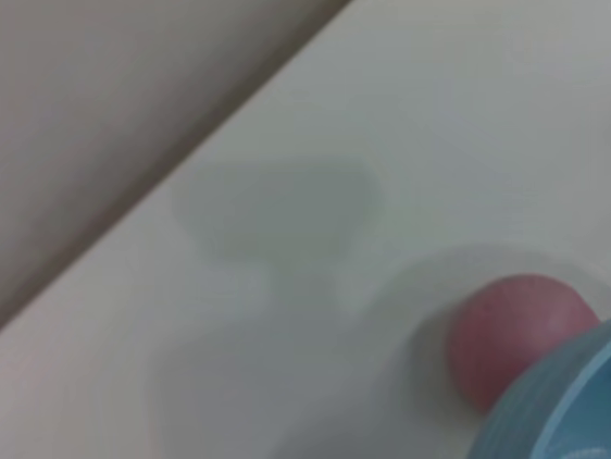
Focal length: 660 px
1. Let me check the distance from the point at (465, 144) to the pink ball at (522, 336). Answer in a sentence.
The distance separating the point at (465, 144) and the pink ball at (522, 336) is roughly 11.7 centimeters.
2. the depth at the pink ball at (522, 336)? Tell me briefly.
The depth of the pink ball at (522, 336) is 26.9 centimeters.
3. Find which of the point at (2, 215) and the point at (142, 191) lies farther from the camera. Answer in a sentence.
Of the point at (2, 215) and the point at (142, 191), the one farther from the camera is the point at (142, 191).
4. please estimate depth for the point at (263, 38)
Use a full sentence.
The distance from the camera to the point at (263, 38) comes out to 39.3 centimeters.
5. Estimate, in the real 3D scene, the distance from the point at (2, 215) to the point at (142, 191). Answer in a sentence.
Between the point at (2, 215) and the point at (142, 191), the distance is 9.5 centimeters.
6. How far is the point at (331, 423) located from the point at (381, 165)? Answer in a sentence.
The direct distance between the point at (331, 423) and the point at (381, 165) works out to 13.3 centimeters.
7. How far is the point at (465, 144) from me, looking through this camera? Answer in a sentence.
Looking through the camera, the point at (465, 144) is about 34.7 centimeters away.
